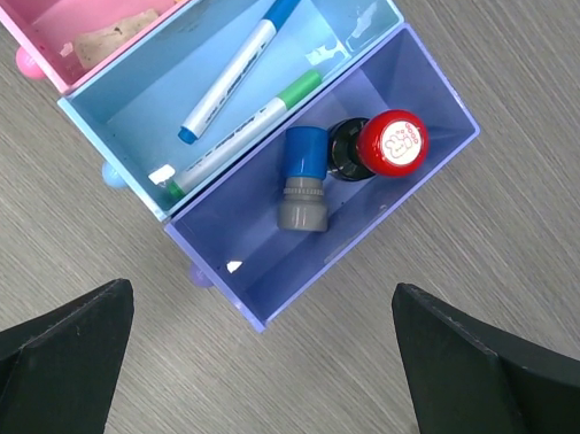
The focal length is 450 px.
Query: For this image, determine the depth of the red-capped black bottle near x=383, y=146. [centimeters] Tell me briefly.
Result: The red-capped black bottle near x=383, y=146 appears at a camera distance of 23.8 cm.
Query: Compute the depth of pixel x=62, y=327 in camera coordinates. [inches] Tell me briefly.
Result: From where the picture was taken, pixel x=62, y=327 is about 3.8 in away.
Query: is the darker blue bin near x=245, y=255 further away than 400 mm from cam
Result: No
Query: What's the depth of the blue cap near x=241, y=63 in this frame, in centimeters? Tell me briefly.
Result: The blue cap near x=241, y=63 has a depth from the camera of 28.3 cm.
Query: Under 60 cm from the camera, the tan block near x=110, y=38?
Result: Yes
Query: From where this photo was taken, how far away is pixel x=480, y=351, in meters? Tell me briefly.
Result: In camera coordinates, pixel x=480, y=351 has a depth of 0.089 m.
